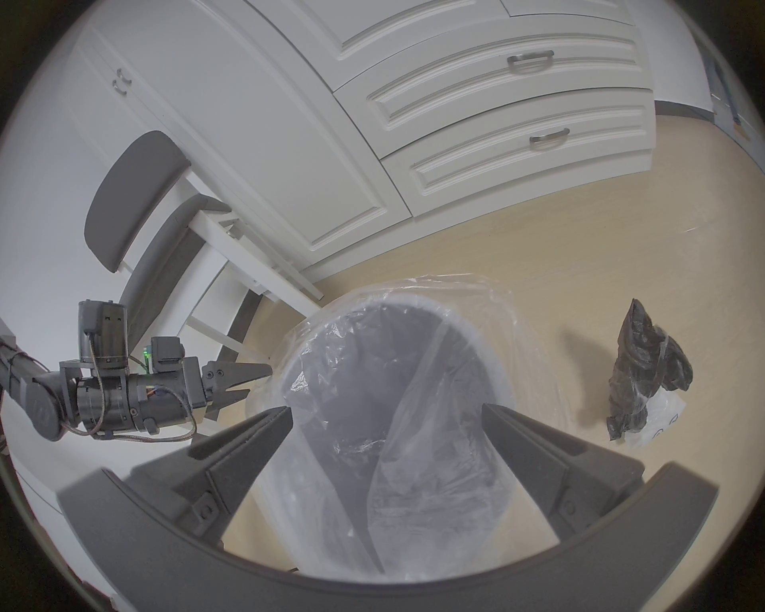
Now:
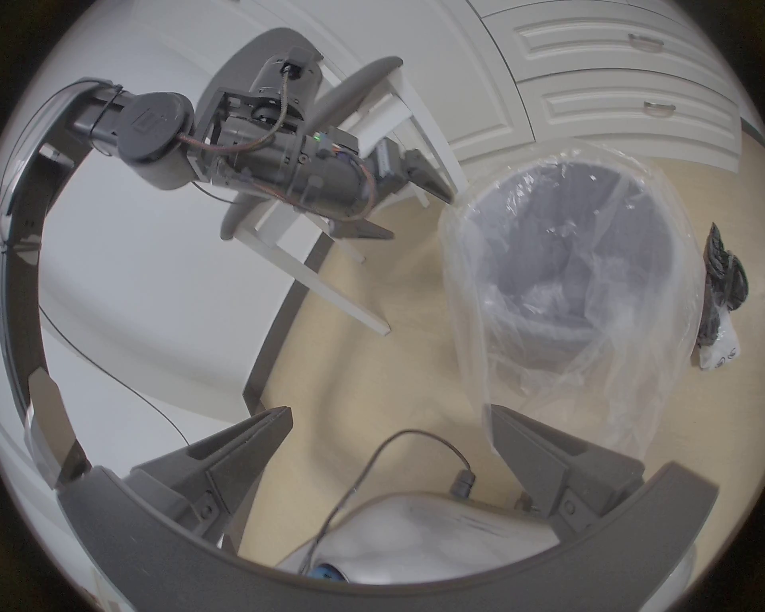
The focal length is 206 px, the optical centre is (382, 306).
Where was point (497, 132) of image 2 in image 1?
[371, 215]
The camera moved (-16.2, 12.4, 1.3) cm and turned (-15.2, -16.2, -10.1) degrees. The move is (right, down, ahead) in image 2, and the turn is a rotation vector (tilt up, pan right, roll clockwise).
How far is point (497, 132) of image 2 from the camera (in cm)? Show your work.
Same point in image 1: (371, 215)
Lens distortion: too large to triangulate
Depth by eye ≈ 43.7 cm
